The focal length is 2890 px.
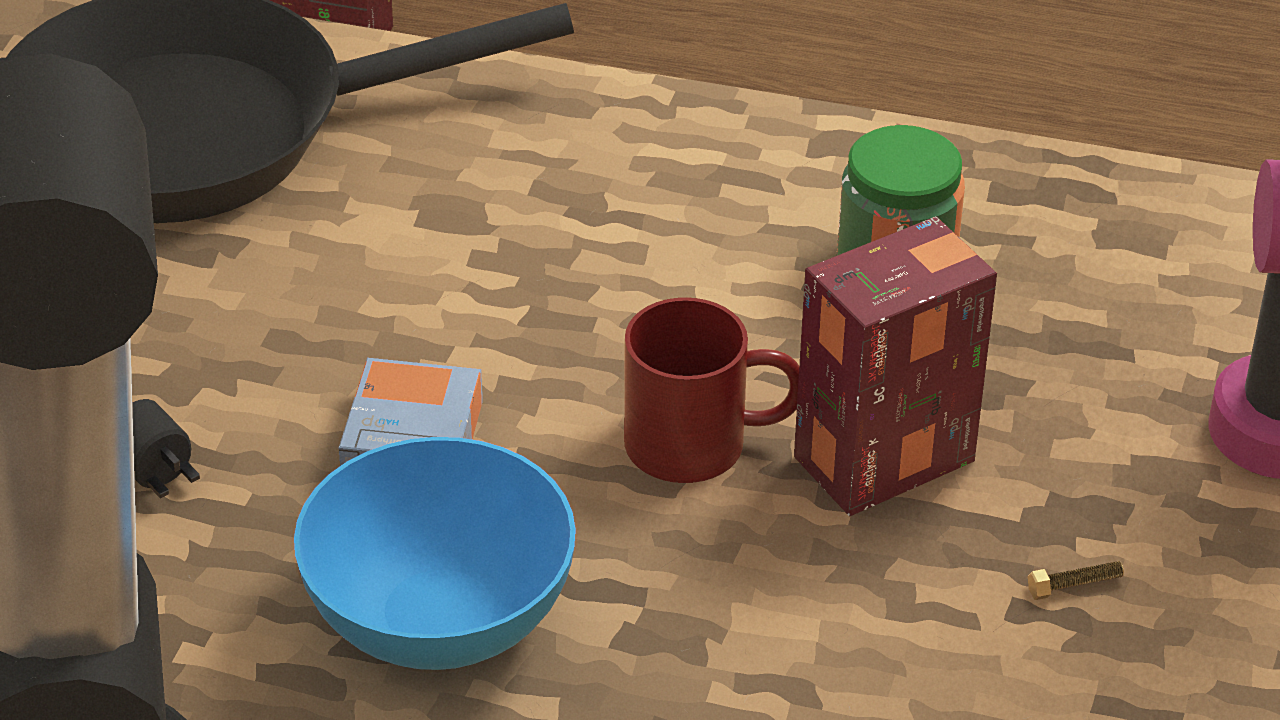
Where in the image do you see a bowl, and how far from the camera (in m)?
(435, 550), 1.724 m

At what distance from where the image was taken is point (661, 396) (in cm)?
173.4

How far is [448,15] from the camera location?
3491mm

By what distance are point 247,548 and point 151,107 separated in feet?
1.457

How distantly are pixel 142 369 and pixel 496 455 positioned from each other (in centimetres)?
28.0

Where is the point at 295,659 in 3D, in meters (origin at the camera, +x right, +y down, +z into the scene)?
(-0.199, 0.173, 1.669)

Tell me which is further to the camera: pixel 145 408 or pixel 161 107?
pixel 161 107

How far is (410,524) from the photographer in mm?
1723

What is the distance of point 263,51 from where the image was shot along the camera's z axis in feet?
6.829

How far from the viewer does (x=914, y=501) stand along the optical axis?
1769 millimetres

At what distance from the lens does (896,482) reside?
176.2 centimetres

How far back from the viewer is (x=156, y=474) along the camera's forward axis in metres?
1.761

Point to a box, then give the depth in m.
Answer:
[892,364], 1.689 m

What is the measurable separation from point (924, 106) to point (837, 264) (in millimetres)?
1700

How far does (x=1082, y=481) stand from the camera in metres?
1.783

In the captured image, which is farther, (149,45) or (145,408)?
(149,45)

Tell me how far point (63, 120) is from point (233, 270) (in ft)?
2.127

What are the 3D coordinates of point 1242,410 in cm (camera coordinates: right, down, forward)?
(37.1, 3.1, 178.0)
